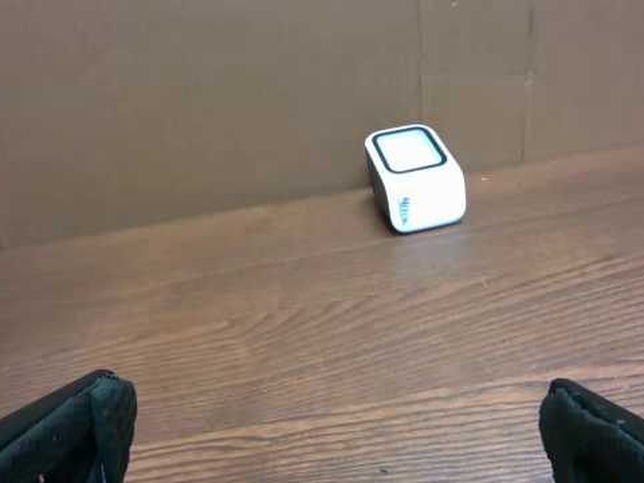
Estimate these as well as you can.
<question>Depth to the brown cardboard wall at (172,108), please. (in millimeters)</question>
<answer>About 571 millimeters</answer>
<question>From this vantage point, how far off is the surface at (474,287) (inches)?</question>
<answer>About 15.3 inches</answer>
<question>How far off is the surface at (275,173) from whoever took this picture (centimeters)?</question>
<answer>About 62.0 centimeters</answer>
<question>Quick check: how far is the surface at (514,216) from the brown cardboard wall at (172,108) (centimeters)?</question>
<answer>About 44.6 centimeters</answer>
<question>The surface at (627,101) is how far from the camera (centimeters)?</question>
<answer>About 58.9 centimeters</answer>
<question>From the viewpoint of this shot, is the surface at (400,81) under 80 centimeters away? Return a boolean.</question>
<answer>True</answer>
